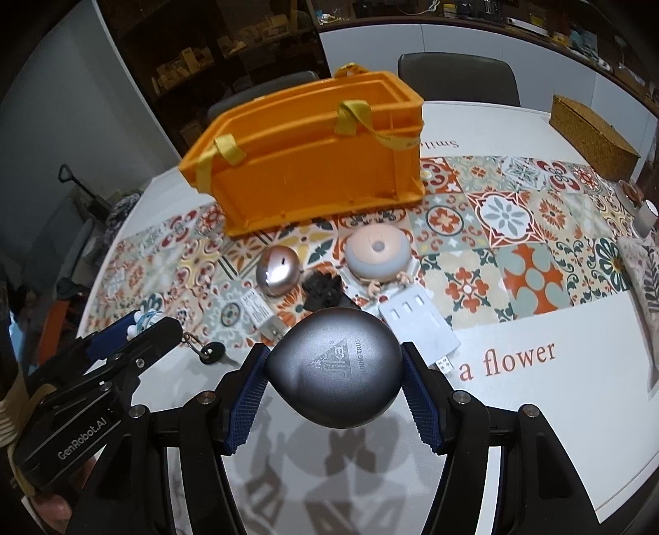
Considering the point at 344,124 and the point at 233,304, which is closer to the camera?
the point at 344,124

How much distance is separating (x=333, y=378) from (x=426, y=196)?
30.6 cm

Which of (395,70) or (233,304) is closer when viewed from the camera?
(233,304)

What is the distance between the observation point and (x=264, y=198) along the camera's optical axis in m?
0.309

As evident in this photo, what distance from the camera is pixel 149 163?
4.280 ft

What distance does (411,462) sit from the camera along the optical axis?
0.174 m

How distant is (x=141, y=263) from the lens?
0.414m

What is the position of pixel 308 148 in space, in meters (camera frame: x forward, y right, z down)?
(0.241, -0.026, -0.142)

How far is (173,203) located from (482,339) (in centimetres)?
64.8

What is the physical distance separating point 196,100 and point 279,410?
1598 millimetres

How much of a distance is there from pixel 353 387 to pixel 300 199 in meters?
0.276

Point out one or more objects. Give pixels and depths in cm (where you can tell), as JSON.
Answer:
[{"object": "wicker box", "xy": [593, 136]}, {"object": "rose-gold egg", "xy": [278, 270], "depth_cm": 27.5}, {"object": "white flat strip", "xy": [416, 324], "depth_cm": 22.1}, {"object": "key fob", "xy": [212, 351]}, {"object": "white charger", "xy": [259, 315], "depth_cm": 24.1}]

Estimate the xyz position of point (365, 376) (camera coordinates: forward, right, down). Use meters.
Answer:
(0.092, 0.012, 0.035)

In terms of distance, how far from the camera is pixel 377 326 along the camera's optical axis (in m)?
0.103

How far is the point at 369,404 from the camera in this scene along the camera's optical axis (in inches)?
3.52

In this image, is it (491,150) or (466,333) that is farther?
(491,150)

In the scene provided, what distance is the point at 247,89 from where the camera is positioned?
1.851 ft

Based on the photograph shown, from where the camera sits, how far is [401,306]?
0.767ft
